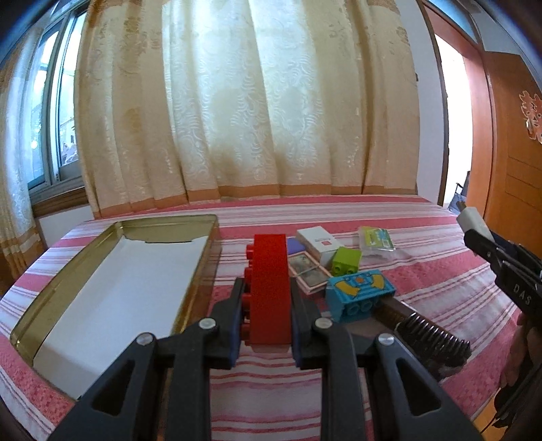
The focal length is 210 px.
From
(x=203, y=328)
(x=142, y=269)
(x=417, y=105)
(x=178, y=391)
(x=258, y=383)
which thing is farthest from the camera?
(x=417, y=105)

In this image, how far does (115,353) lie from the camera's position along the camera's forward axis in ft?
0.427

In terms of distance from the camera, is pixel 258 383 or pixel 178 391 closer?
pixel 178 391

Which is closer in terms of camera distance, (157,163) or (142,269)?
(142,269)

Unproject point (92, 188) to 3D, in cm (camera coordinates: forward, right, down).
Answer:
(45.7, -52.3, -13.2)

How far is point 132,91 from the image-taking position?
357 millimetres

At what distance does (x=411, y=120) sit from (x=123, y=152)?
85.8 centimetres

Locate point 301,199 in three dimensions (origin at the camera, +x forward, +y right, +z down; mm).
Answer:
(539, 96, -88)

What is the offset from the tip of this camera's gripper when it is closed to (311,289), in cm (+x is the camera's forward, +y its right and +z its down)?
(7.5, 4.8, 2.4)

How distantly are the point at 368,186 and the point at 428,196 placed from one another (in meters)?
0.385

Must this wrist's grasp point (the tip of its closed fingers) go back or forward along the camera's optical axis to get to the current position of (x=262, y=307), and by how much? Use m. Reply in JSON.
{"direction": "back", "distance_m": 0.038}

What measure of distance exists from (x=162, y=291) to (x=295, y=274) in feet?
0.518

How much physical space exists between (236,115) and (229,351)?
0.501 metres

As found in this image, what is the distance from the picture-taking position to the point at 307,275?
0.739 ft

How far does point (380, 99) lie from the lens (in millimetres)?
431

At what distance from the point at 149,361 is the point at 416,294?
0.266m

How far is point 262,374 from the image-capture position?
134 millimetres

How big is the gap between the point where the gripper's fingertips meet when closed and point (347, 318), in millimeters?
101

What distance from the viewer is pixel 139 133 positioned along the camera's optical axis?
16.56 inches

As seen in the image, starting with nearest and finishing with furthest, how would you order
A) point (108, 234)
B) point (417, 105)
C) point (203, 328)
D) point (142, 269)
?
1. point (203, 328)
2. point (142, 269)
3. point (108, 234)
4. point (417, 105)

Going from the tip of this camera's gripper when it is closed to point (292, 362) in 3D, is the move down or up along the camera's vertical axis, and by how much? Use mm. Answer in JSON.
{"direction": "down", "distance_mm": 71}

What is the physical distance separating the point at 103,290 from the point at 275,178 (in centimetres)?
46.2

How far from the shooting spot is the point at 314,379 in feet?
0.418

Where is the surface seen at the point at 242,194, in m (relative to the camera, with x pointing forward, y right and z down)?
(0.543, -0.062, -0.099)

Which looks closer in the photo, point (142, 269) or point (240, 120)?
point (142, 269)

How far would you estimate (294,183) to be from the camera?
0.555 m

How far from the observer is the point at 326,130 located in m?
0.482
